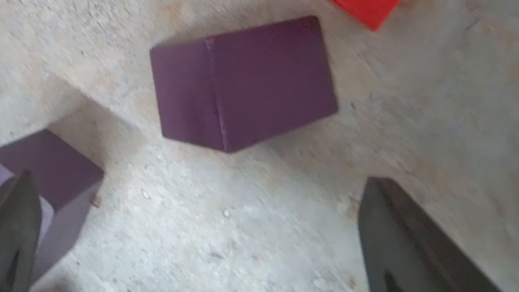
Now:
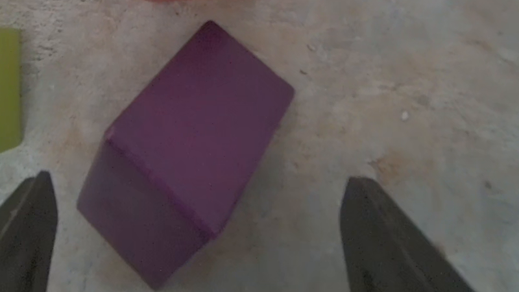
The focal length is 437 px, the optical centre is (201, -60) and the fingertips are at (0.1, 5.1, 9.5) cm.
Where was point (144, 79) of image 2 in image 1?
[246, 17]
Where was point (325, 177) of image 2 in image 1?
[314, 177]
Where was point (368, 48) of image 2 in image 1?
[412, 133]
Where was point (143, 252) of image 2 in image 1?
[172, 112]
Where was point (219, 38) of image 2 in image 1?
[313, 33]
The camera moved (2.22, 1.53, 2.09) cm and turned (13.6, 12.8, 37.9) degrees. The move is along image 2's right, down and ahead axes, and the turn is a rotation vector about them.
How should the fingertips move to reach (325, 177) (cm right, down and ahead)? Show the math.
Same point in image 1: (314, 177)
Lens distortion: small, but non-square pixels can throw off triangulation
Estimated depth: about 10.8 cm
Right of the camera: about 3.1 cm
Down from the camera: about 5.4 cm
Offset = (right, down, depth) - fingertips = (3.1, 5.4, 10.8) - (0.1, 5.1, 9.5) = (3.0, 0.3, 1.3) cm
If I closed now, would that point be between the fingertips? maybe
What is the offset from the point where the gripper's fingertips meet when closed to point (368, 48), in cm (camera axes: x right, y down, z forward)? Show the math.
Same point in image 1: (412, 133)
Lens distortion: small, but non-square pixels can throw off triangulation
Estimated depth: about 11.2 cm
Right of the camera: about 4.3 cm
Down from the camera: about 2.6 cm
Offset = (right, down, depth) - fingertips = (4.3, 2.6, 11.2) - (0.1, 5.1, 9.5) = (4.2, -2.5, 1.7) cm
If I closed now, would that point be between the fingertips? no
